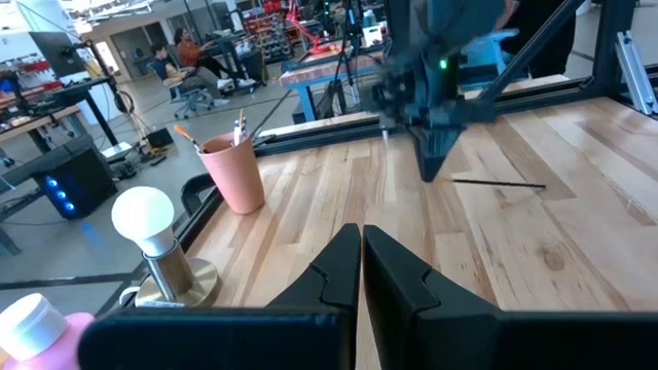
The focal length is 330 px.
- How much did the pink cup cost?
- Can't tell from the photo.
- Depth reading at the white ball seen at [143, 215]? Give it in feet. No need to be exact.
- 1 foot.
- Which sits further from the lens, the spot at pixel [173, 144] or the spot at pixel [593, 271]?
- The spot at pixel [173, 144].
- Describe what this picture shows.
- A robot's black gripper points over a wooden tabletop with a thin dark stick lying on it, another robot arm opposite, and a busy workshop with seated people in the background.
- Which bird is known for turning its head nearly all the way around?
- The owl.
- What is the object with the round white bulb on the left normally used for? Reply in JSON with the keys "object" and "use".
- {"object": "lamp", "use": "giving light"}
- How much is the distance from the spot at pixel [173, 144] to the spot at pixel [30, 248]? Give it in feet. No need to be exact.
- 6 feet.
